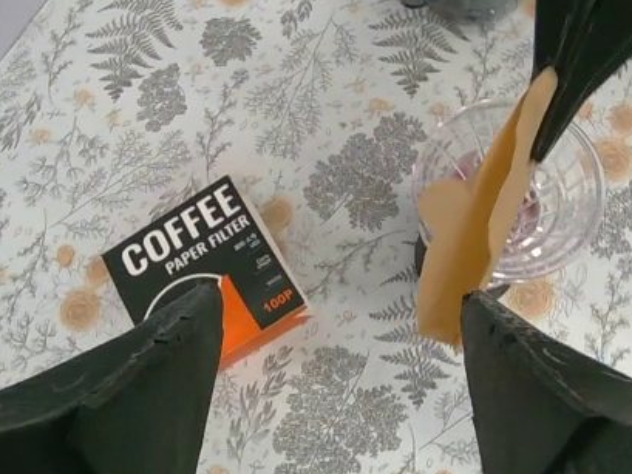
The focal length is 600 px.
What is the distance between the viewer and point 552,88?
0.20 meters

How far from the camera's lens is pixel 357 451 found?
0.51 m

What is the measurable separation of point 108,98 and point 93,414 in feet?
1.97

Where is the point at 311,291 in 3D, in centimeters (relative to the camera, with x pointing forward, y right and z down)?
(54.6, -0.4, 4.8)

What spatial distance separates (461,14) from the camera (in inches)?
22.28

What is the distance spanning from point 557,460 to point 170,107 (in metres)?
0.58

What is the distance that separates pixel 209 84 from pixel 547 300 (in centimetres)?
38.4

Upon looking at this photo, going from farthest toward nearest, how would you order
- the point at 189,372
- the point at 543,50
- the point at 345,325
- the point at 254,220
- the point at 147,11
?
the point at 147,11 > the point at 345,325 > the point at 254,220 > the point at 543,50 > the point at 189,372

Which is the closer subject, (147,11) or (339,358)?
(339,358)

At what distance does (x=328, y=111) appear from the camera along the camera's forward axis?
1.912ft

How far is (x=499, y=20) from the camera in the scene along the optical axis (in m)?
0.57

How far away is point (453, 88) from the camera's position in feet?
1.87

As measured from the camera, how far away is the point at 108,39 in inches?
25.17

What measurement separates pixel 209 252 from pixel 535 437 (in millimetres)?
429

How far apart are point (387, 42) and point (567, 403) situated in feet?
1.83

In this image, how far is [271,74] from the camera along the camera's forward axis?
60.1 cm

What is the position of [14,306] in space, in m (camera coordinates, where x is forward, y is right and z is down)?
(0.585, -0.286, 0.066)

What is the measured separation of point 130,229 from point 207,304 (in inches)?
18.68

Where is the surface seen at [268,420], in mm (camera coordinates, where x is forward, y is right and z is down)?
(526, -41, 159)

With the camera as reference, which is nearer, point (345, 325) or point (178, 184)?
point (345, 325)

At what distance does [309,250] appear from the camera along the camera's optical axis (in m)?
0.55

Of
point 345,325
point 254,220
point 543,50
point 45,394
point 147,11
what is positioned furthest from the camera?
point 147,11

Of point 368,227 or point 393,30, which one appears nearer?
point 368,227
